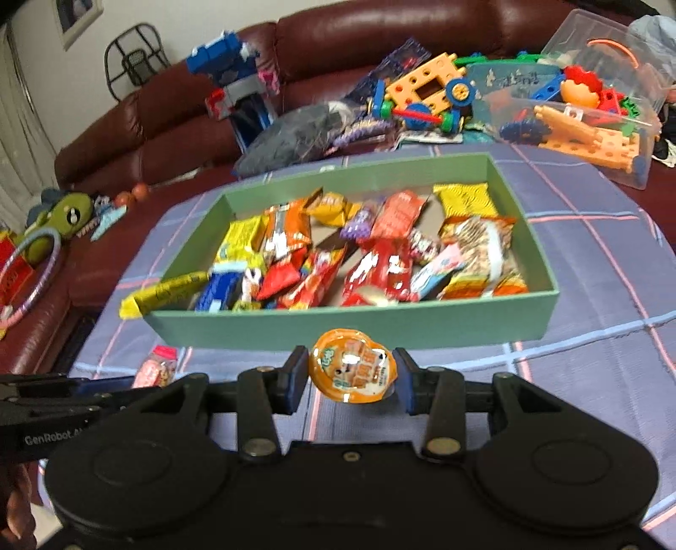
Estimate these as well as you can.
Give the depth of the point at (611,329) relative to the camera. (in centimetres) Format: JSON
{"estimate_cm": 20.1}
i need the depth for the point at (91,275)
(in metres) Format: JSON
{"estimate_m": 0.720}
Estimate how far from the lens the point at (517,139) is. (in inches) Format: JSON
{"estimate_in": 21.9}
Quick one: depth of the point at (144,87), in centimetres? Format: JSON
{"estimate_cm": 98.3}
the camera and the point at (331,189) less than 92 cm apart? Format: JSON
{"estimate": true}
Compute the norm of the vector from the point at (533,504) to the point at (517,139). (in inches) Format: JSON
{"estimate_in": 27.6}
